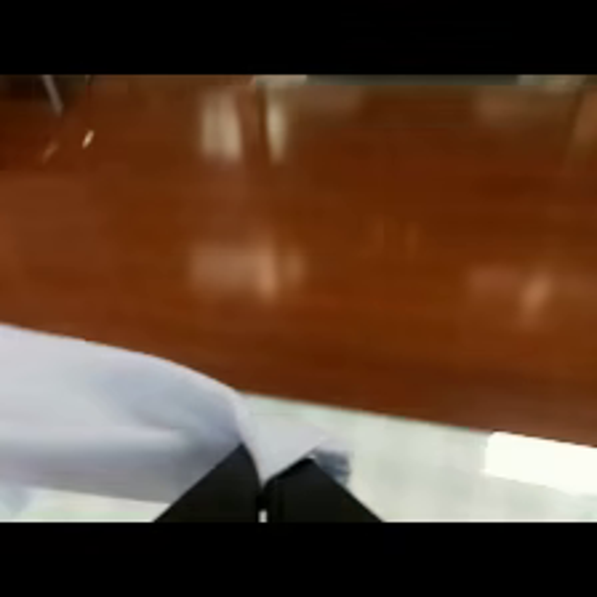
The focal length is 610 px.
> Find which of the surface at (243,286) and the surface at (331,145) lies farther from the camera.
The surface at (331,145).
> How far away from the viewer does the surface at (417,195) sit?
Around 73.3 centimeters.
> Tell me if the surface at (270,99) is nearer to the camera than 220 centimeters. (Y/N)
Y.
> I need to know if the surface at (17,235) is closer than 31 centimeters to the camera. (Y/N)
N.
> Quick one: the surface at (523,390) nearer the lens than the surface at (83,259)? (Y/N)
Y.
